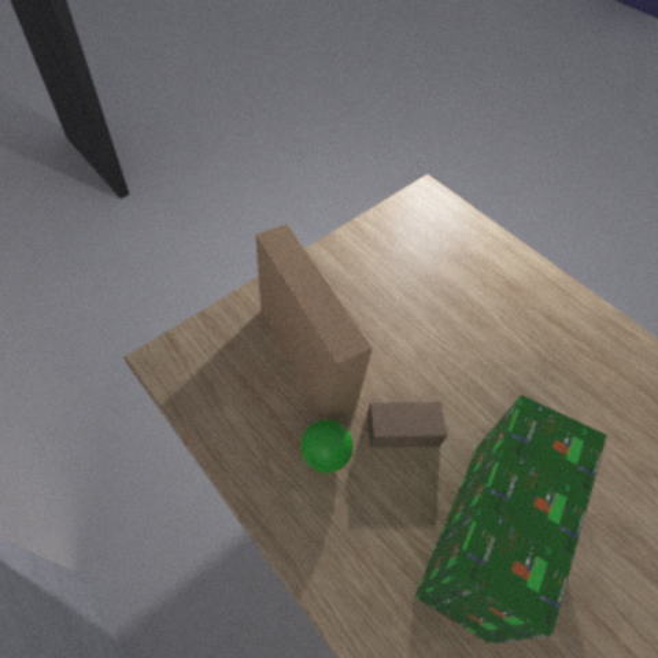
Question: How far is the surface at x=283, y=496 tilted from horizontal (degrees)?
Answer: 0°

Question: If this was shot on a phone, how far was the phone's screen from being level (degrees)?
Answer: 34°

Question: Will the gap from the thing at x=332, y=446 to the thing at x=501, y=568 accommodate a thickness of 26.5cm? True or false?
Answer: false

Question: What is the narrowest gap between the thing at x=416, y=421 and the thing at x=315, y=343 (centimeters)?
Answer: 1.5cm

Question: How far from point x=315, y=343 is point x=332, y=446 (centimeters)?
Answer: 12.1cm

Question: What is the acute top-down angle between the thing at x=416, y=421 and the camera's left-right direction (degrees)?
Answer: 4°

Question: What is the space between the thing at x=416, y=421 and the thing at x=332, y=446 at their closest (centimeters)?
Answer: 2.7cm

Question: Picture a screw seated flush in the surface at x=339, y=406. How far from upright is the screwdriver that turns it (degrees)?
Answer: 90°

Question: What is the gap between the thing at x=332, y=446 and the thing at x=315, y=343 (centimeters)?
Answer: 0.9cm

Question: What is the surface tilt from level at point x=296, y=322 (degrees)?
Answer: 90°

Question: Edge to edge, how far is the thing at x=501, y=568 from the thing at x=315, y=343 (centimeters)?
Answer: 15.4cm

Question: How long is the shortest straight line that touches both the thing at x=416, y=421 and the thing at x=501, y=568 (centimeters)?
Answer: 4.0cm

